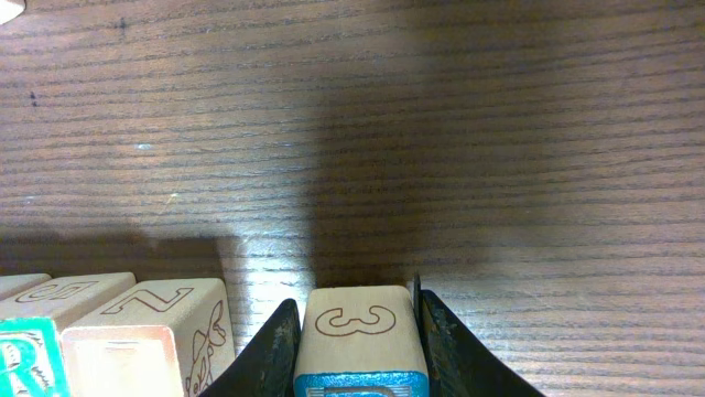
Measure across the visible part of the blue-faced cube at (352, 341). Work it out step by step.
True size ≈ 2.7 cm
Opposite edges: (301, 341), (420, 341)
Apparent size = 420 - 301 = 119 px
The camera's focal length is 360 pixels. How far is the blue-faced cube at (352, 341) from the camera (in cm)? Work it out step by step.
Distance from the camera = focal length × true size / apparent size = 360 × 2.7 / 119 = 8.2 cm
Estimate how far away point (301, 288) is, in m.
0.113
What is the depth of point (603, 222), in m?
0.102
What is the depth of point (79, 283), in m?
0.109
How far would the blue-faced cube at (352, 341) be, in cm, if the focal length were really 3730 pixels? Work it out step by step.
Distance from the camera = focal length × true size / apparent size = 3730 × 2.7 / 119 = 84.6 cm
